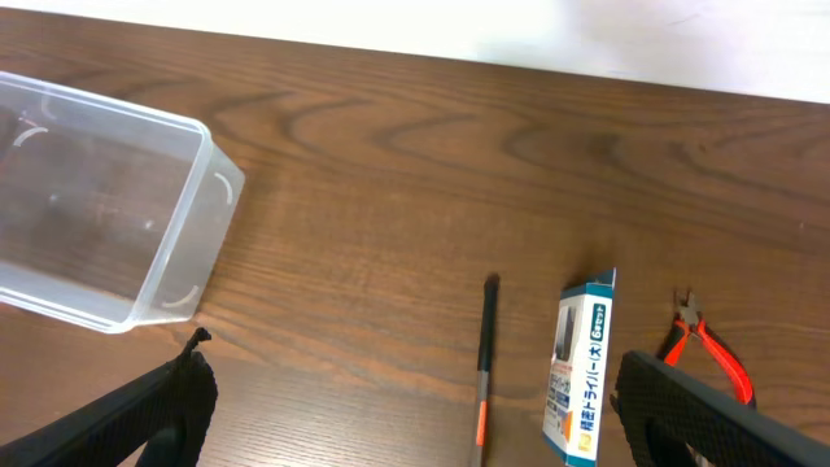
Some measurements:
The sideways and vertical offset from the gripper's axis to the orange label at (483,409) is 0.063 metres right and 0.229 metres down.
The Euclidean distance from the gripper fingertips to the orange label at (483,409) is 0.313 metres.
